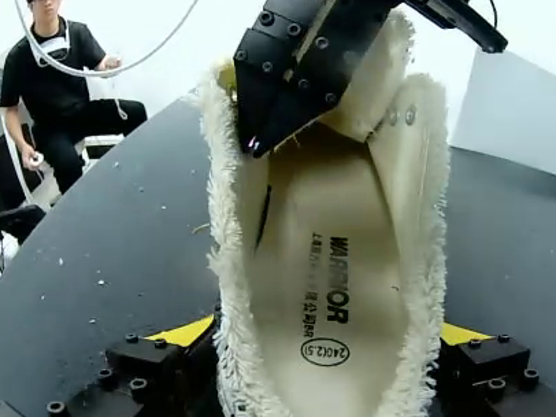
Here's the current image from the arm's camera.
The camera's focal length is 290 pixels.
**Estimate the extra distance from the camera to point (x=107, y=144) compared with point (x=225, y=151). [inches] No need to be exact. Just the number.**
65

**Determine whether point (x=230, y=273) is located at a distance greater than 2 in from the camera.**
yes

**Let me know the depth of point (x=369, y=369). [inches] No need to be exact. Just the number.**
3

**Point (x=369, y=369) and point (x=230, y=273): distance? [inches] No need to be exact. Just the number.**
2

